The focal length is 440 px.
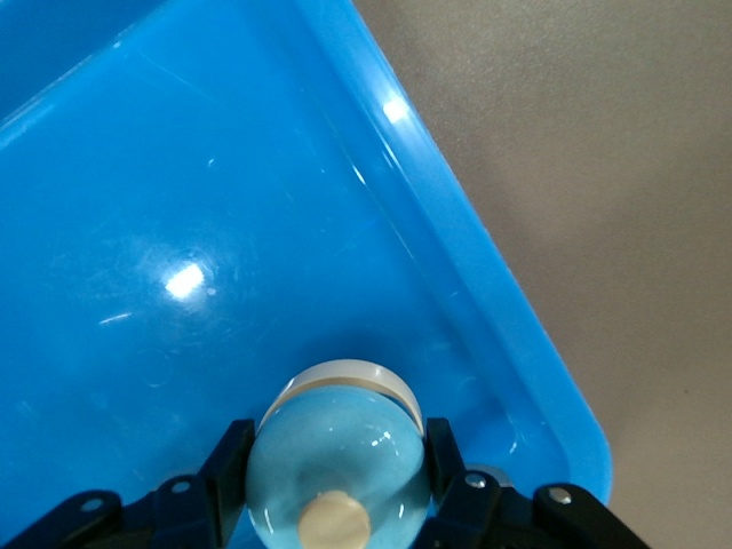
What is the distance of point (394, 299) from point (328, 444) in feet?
0.21

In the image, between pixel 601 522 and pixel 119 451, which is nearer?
pixel 601 522

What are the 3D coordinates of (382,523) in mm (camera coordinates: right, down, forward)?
(4, 67, 120)

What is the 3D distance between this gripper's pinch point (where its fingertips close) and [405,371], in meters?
0.04

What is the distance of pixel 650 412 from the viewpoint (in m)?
0.18

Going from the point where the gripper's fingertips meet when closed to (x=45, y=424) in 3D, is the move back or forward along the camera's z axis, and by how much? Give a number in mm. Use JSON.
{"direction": "forward", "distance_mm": 19}

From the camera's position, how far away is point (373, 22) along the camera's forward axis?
0.525ft

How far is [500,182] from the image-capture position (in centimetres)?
16.7

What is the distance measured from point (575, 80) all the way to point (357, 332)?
12.4 centimetres

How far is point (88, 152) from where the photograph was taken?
0.17 metres

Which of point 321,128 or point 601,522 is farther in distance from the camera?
point 321,128

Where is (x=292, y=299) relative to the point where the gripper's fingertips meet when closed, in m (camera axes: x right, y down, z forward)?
(-0.019, -0.051, 0.009)

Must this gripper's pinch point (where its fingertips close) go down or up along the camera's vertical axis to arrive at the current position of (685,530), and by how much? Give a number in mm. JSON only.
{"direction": "down", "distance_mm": 48}

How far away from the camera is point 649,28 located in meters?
0.16

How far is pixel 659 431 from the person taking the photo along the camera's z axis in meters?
0.18

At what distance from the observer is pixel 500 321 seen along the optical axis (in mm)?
142

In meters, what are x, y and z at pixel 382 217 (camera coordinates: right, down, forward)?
(0.005, -0.022, 0.166)

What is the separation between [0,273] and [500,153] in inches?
7.90

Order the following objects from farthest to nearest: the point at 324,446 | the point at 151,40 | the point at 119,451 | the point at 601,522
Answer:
the point at 119,451, the point at 151,40, the point at 324,446, the point at 601,522

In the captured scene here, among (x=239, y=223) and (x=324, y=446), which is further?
(x=239, y=223)

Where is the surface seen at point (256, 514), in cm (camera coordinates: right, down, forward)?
(-3.2, 6.8, 12.5)

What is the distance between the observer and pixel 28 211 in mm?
170

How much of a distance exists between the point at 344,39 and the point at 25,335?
0.17m

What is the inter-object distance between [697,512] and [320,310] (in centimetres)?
17.9

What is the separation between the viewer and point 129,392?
0.18m

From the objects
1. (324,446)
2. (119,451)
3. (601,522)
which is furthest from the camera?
(119,451)

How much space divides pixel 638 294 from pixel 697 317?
0.03 metres
